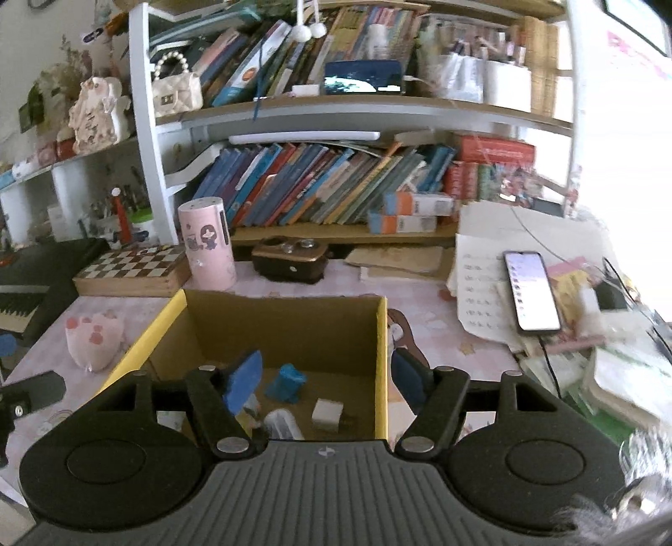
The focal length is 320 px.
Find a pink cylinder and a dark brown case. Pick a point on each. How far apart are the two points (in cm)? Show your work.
Pink cylinder: at (206, 248), depth: about 51.5 cm
Dark brown case: at (290, 258), depth: about 55.4 cm
Gap across the image: about 14.4 cm
Depth gap = 55.4 - 51.5 = 3.9 cm
Distance = sqrt(gap across the image^2 + depth gap^2) = sqrt(14.4^2 + 3.9^2) = 14.9 cm
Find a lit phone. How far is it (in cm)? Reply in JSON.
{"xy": [531, 292], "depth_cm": 40.6}
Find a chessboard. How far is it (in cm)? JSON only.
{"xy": [135, 269], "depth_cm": 56.3}
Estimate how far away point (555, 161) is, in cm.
60.8
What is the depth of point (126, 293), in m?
0.551
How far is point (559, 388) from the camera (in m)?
0.286
